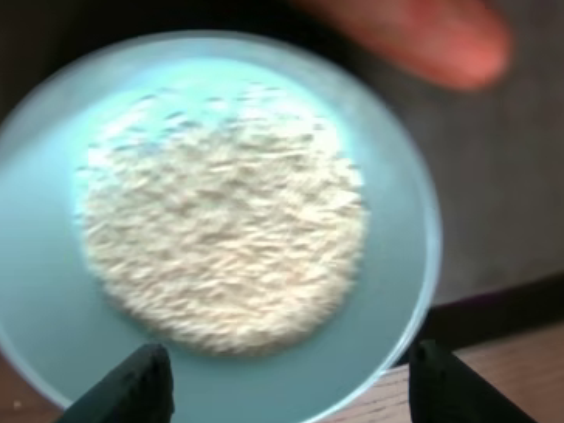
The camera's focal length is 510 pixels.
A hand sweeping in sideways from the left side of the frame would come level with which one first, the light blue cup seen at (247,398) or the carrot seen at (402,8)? the light blue cup
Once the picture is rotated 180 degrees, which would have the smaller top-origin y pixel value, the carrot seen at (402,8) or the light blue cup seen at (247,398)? the light blue cup
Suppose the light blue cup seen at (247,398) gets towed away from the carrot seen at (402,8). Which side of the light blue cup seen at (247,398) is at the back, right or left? right
